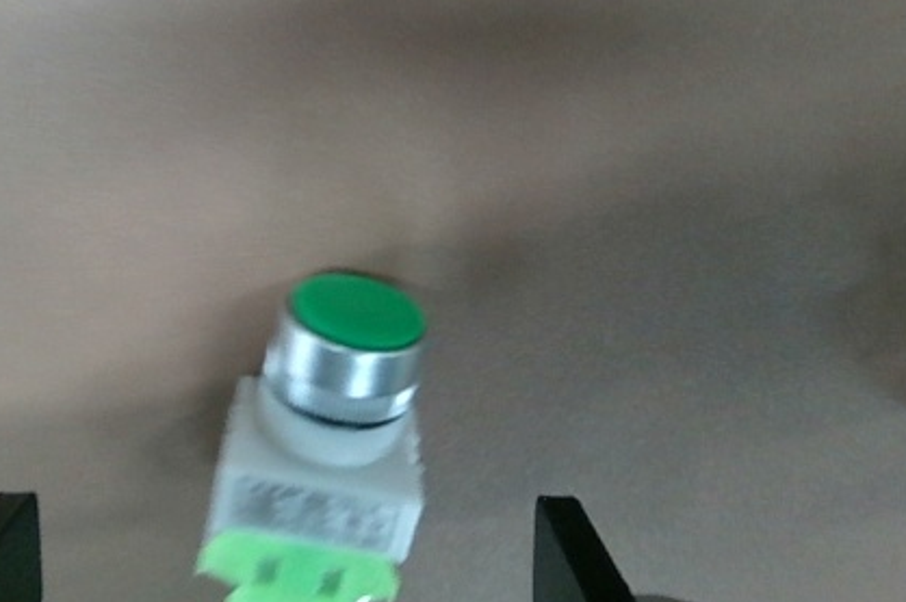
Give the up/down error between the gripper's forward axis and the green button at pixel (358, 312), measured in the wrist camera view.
up by 4.2 cm
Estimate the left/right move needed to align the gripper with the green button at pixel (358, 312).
right by 1.3 cm
